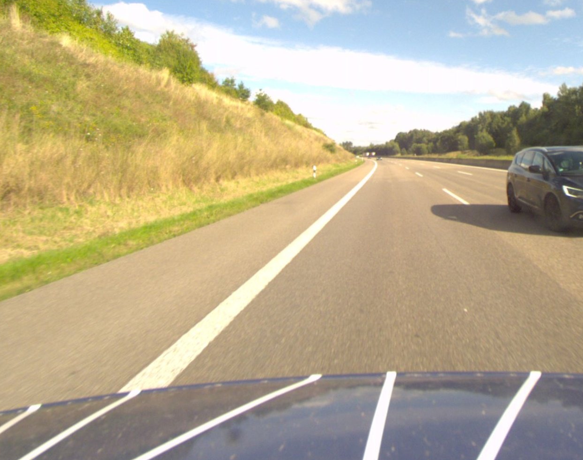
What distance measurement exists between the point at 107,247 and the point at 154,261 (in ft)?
6.02

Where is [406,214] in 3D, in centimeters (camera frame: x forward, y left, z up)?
(1142, -323, 41)

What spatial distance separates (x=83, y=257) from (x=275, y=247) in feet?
10.4

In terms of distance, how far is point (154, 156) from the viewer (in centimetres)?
1886

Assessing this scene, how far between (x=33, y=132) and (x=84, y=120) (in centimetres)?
472

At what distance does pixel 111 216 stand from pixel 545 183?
37.7 feet

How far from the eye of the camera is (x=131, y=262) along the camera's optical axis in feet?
27.6

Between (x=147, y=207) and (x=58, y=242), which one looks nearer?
(x=58, y=242)

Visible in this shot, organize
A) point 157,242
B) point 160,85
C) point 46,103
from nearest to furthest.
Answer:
point 157,242 < point 46,103 < point 160,85

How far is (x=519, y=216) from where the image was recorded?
9.49m

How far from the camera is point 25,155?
13361 mm

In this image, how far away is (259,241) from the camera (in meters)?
9.16

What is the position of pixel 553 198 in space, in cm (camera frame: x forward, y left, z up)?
(865, -597, 63)

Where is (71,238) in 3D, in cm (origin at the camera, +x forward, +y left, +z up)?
(1115, 467, -4)

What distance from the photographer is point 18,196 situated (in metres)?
11.2

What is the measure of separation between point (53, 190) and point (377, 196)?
10.1 meters

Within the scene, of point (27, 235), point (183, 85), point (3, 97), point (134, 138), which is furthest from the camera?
point (183, 85)

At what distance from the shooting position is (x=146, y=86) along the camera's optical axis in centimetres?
3057

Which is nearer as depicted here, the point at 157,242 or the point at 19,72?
the point at 157,242

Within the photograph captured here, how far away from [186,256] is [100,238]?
3.34 m

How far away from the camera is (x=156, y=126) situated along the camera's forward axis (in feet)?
75.1

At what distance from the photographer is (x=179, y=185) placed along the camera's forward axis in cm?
1794
